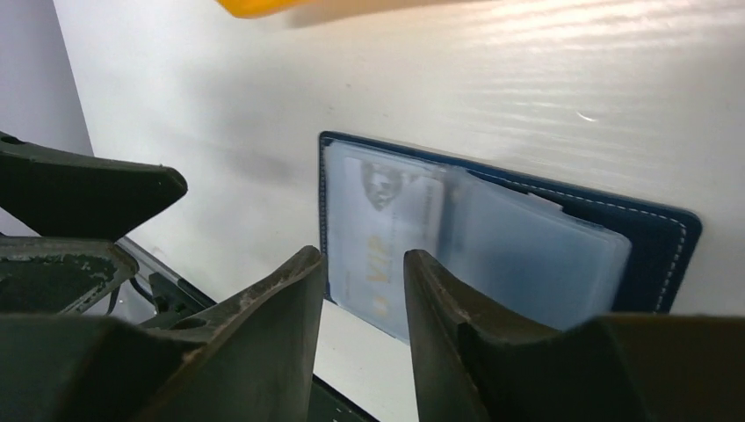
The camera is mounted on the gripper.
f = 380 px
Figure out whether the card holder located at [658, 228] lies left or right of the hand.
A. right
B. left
A
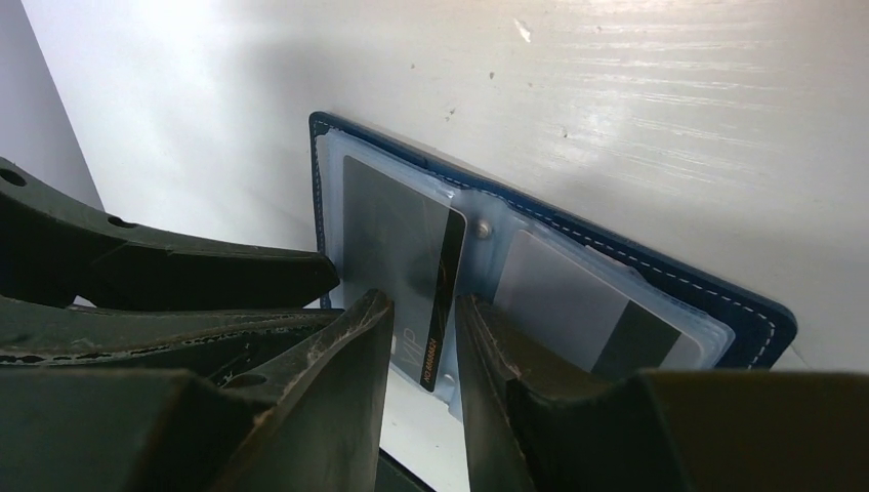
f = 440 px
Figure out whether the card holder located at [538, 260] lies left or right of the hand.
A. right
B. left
A
